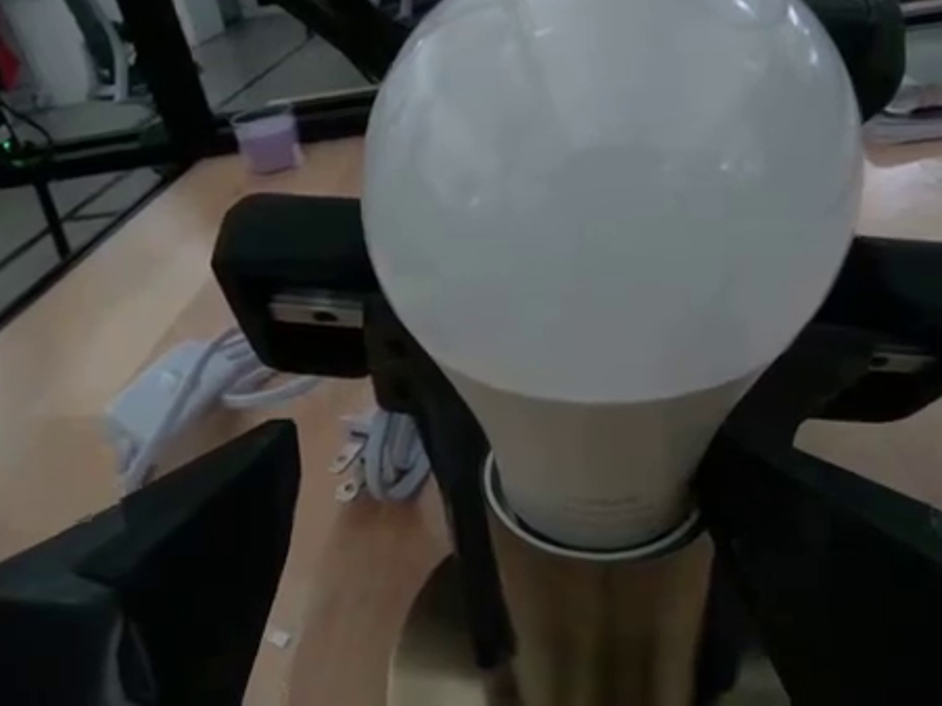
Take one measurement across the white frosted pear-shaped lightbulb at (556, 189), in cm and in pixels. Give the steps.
True size: about 5.2 cm
Edge pixels: (388, 81), (790, 339)
Apparent size = sqrt((790 - 388)^2 + (339 - 81)^2) = 478 px
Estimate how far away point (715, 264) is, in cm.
6.6
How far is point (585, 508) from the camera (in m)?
0.093
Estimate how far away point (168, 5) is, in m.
0.538
